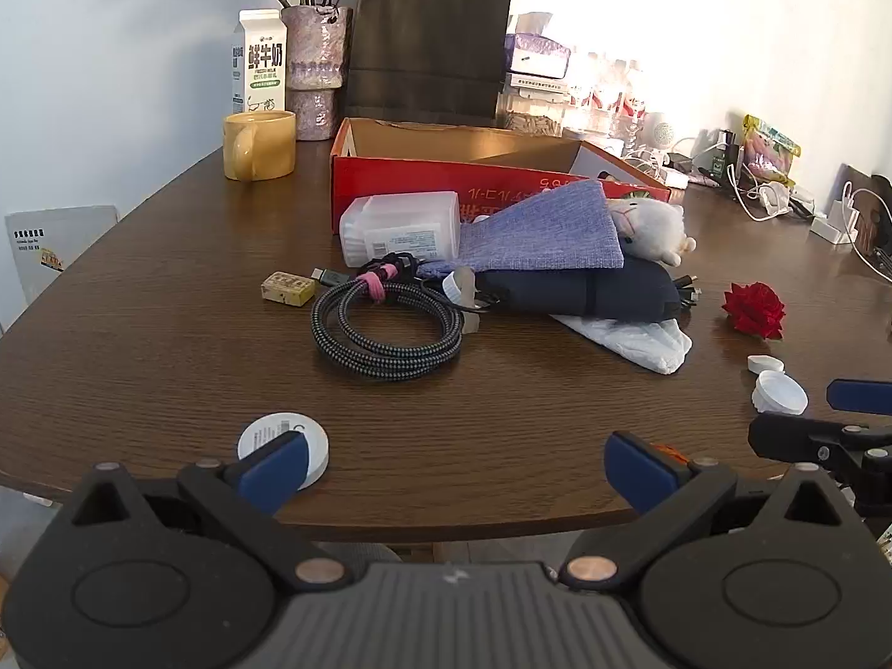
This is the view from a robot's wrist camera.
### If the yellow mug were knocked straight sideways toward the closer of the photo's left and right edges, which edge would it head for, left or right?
left

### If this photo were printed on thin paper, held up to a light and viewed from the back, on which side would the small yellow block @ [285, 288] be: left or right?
right

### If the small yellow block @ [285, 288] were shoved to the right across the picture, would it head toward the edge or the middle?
the middle

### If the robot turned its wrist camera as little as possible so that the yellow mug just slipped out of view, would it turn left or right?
right

